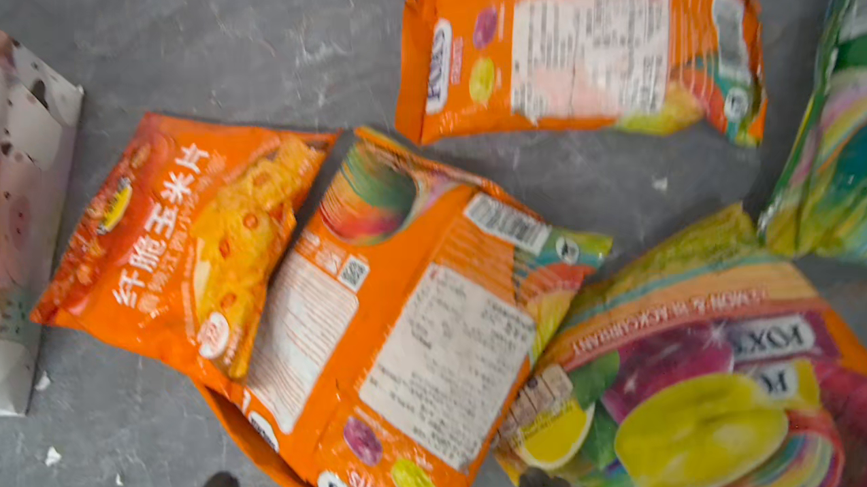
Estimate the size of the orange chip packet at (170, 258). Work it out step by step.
Actual size ≈ 12.3 cm
Edges: (136, 351), (220, 125)
Size in pixels = sqrt((220 - 136)^2 + (351 - 125)^2) = 241 px
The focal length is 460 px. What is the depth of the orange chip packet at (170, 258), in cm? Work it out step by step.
Distance from the camera = focal length * actual size / size in pixels = 460 * 12.3 / 241 = 23.5 cm
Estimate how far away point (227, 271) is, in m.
0.219
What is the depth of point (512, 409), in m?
0.179
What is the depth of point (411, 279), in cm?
19.1
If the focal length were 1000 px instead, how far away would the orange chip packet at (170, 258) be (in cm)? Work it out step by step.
Distance from the camera = focal length * actual size / size in pixels = 1000 * 12.3 / 241 = 51.0 cm
